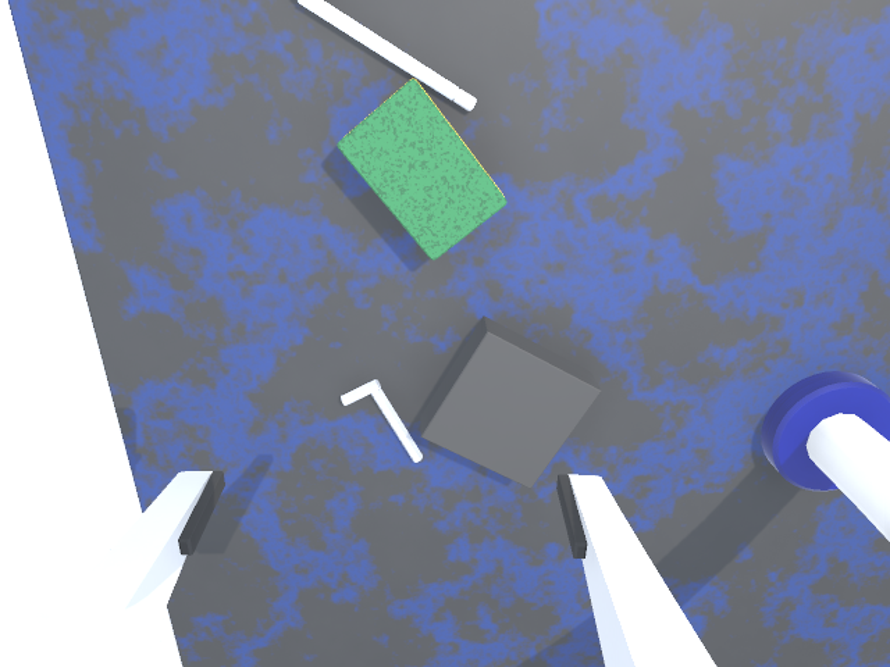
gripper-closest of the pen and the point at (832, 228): the pen
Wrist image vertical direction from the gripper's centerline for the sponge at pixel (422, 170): up
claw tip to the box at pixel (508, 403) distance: 30 centimeters
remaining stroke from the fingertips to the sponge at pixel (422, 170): 26 centimeters
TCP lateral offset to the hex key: left: 3 centimeters
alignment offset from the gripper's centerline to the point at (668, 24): right: 14 centimeters; up: 9 centimeters
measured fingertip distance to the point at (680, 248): 34 centimeters
